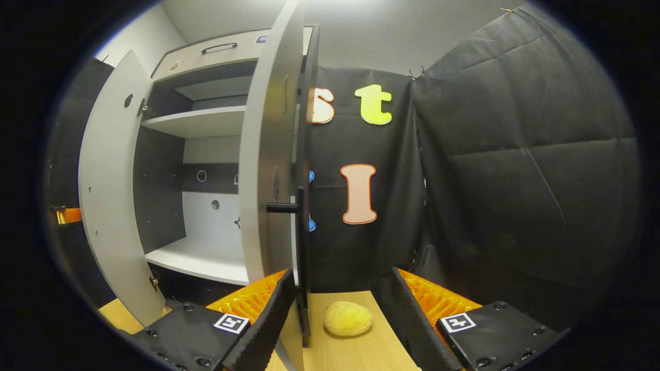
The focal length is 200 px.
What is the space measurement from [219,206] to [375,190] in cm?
62.9

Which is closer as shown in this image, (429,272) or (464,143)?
(464,143)

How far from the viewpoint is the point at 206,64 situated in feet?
1.144

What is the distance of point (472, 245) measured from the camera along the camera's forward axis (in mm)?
508

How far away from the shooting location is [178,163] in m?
0.550

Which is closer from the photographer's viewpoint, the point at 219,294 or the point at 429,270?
the point at 219,294

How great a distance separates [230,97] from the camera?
23.45 inches

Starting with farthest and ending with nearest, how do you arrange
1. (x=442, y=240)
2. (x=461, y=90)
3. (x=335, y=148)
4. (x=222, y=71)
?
(x=335, y=148) → (x=442, y=240) → (x=461, y=90) → (x=222, y=71)

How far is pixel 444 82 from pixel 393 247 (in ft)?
2.778

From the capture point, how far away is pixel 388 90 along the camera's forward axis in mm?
886

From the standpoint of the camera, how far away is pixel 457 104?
0.565 m

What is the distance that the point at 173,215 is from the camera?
0.524 metres

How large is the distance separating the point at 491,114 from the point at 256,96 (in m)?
0.624

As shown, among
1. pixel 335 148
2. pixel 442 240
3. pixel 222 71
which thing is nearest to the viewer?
pixel 222 71

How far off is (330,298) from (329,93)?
1028mm

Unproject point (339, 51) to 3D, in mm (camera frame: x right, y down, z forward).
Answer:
(35, -854, 892)

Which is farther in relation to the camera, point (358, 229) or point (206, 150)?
point (358, 229)

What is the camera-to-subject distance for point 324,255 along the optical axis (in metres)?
0.811

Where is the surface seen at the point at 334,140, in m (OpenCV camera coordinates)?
(0.018, -0.219, 0.834)

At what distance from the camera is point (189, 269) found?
37.3 cm

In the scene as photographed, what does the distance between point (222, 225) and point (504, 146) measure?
915mm

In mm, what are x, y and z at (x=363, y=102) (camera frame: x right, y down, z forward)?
(151, -444, 864)

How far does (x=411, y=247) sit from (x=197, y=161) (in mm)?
948
